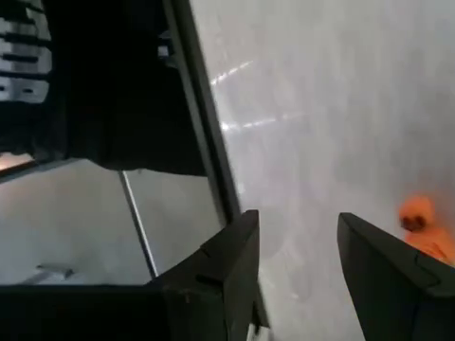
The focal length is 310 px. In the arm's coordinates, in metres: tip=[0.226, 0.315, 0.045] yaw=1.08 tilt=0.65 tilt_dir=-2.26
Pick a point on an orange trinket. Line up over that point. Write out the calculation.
Orange trinket: at (423, 230)
Going straight down, the gripper lands at: (333, 202)
Error right in the picture ~ 0.036 m
Error up in the picture ~ -0.003 m
Picture right, in the arm's axes = (cos(yaw), sin(yaw)) = (cos(1.08), sin(1.08)) = (0.471, 0.882)
Picture up, in the arm's axes = (-sin(yaw), cos(yaw)) = (-0.882, 0.471)
Move = error right * picture right + error up * picture up = 0.036 * (0.471, 0.882) + (-0.003) * (-0.882, 0.471) = (0.020, 0.030) m
Goal = tip + move = (0.226, 0.315) + (0.020, 0.030) = (0.246, 0.345) m
Length of the move = sqrt(0.020**2 + 0.030**2) = 0.036 m
Already lined up (within 0.02 m)? 0.036 >= 0.02, so no
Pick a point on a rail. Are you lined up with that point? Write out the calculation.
Rail: at (206, 142)
Going straight down, the gripper lands at: (333, 202)
Error right in the picture ~ -0.070 m
Error up in the picture ~ 0.021 m
Picture right, in the arm's axes = (cos(yaw), sin(yaw)) = (cos(1.08), sin(1.08)) = (0.471, 0.882)
Picture up, in the arm's axes = (-sin(yaw), cos(yaw)) = (-0.882, 0.471)
Move = error right * picture right + error up * picture up = -0.070 * (0.471, 0.882) + 0.021 * (-0.882, 0.471) = (-0.051, -0.052) m
Goal = tip + move = (0.226, 0.315) + (-0.051, -0.052) = (0.175, 0.263) m
Length of the move = sqrt((-0.051)**2 + (-0.052)**2) = 0.073 m
Lined up (within 0.02 m)? 0.073 >= 0.02, so no
